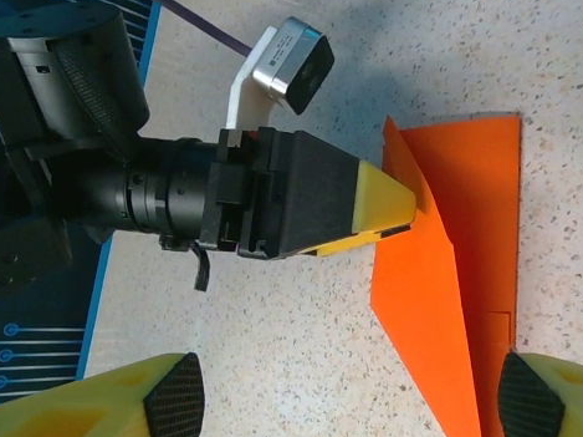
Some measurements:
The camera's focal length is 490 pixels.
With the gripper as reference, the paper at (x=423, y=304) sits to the right.
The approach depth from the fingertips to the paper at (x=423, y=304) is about 14.7 centimeters.
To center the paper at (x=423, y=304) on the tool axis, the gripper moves 4.2 centimeters right and 10.0 centimeters down.
